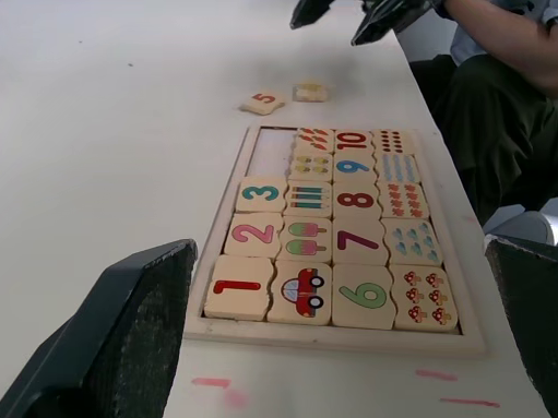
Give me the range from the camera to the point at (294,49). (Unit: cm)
approx. 49.5 cm

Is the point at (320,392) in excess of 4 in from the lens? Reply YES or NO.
YES

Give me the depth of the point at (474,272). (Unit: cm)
approx. 21.4 cm

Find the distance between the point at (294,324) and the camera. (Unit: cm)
approx. 18.6 cm

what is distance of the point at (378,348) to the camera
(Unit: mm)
approx. 176 mm

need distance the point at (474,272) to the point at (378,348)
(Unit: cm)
approx. 7.5 cm

